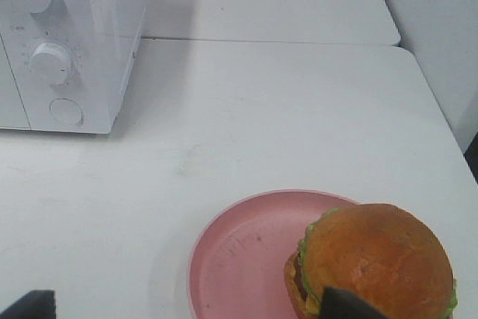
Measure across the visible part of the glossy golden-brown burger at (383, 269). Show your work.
Actual span ≈ 13.0 cm
Endpoints: (286, 265), (452, 273)
Span in pixels = √((452 - 286)² + (273 - 265)²) = 166 px
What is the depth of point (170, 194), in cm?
48.4
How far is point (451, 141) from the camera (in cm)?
54.4
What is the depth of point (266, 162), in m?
0.518
